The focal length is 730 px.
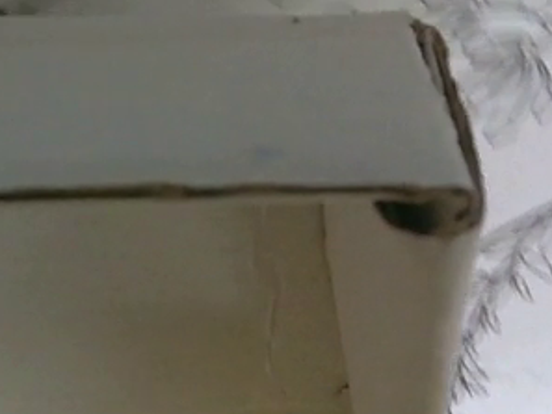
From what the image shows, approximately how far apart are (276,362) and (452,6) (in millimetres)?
56

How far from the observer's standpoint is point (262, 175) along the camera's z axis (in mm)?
48

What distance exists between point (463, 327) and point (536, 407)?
2.3 centimetres

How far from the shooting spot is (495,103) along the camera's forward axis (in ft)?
0.311

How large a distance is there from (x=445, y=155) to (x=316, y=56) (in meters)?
0.018

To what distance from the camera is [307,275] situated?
0.102 m

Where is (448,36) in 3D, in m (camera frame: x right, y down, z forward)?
(0.022, -0.022, 0.091)

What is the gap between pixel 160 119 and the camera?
0.055m

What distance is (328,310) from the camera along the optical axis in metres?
0.104

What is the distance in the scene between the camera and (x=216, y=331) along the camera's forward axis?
0.105 metres

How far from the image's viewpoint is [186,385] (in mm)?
109

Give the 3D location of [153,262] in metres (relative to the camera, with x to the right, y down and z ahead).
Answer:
(-0.016, 0.007, 0.099)

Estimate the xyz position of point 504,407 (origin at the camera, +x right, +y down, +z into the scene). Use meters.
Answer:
(0.038, 0.034, 0.116)

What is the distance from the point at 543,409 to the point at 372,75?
8.3 cm

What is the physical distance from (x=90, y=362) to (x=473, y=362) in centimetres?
5.7

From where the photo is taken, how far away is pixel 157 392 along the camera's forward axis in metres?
0.109

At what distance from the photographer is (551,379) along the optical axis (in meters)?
0.115

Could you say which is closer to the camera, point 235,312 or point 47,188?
point 47,188

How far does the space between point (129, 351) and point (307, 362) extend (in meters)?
0.025

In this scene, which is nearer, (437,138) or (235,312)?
(437,138)
